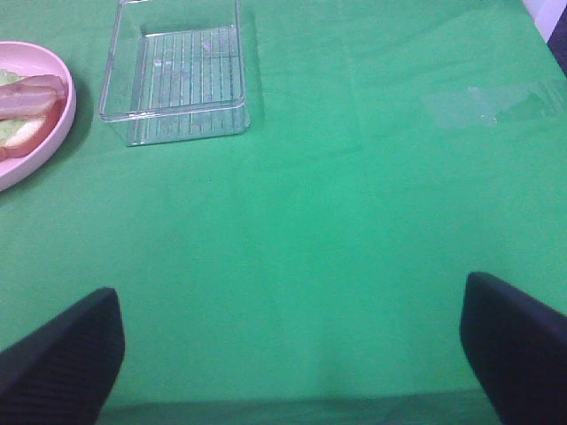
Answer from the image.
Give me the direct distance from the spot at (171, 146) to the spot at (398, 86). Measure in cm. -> roughly 23.2 cm
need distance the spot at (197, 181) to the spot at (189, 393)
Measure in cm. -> approx 17.6 cm
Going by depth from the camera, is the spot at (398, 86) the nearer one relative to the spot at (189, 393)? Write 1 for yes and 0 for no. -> 0
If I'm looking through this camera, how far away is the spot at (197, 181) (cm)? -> Depth: 39.8 cm.
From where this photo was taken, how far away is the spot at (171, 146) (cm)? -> Roughly 42.3 cm from the viewpoint.
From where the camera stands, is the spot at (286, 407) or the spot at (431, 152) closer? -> The spot at (286, 407) is in front.
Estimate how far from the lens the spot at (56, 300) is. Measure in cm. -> I'd estimate 34.5 cm.
